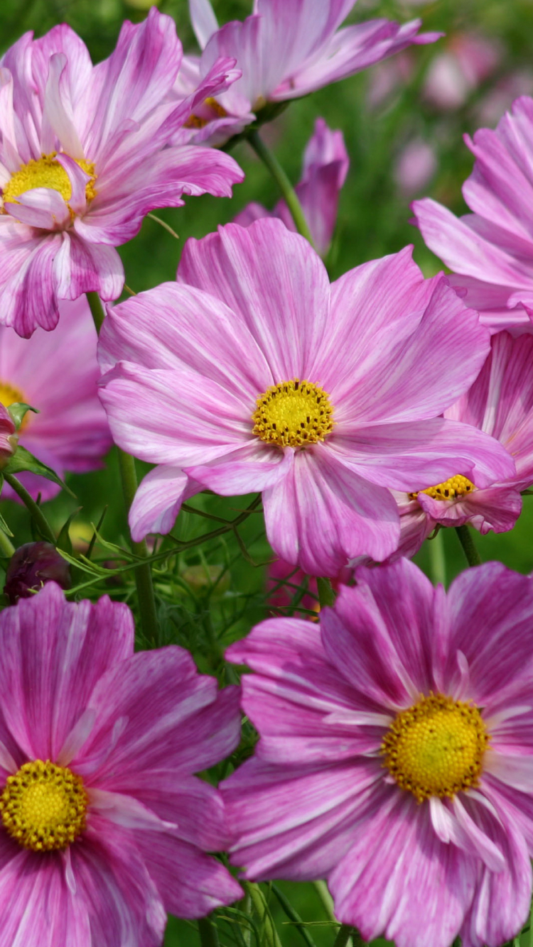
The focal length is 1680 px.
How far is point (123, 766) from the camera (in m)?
0.29
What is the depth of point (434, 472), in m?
0.29
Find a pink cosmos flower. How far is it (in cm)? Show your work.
Pixel: (293, 390)
Endpoints: (99, 356), (504, 450)
Apparent size = √((504 - 99)² + (450 - 356)²) = 416 px
Real size ≈ 7.9 cm
Depth = focal length · real size / apparent size = 1680 · 7.9 / 416 = 31.9 cm
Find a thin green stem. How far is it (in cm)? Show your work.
Pixel: (130, 495)
Endpoints: (93, 292), (155, 642)
Apparent size = √((155 - 93)² + (642 - 292)²) = 355 px
Real size ≈ 6.9 cm
Depth = focal length · real size / apparent size = 1680 · 6.9 / 355 = 32.7 cm
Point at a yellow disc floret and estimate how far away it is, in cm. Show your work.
Pixel: (436, 747)
Endpoints: (396, 780), (478, 710)
Apparent size = √((478 - 396)² + (780 - 710)²) = 108 px
Real size ≈ 1.9 cm
Depth = focal length · real size / apparent size = 1680 · 1.9 / 108 = 29.6 cm
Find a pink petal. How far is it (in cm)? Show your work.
Pixel: (186, 338)
Endpoints: (108, 314), (268, 365)
Apparent size = √((268 - 108)² + (365 - 314)²) = 168 px
Real size ≈ 3.2 cm
Depth = focal length · real size / apparent size = 1680 · 3.2 / 168 = 32.0 cm
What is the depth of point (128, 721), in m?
0.29
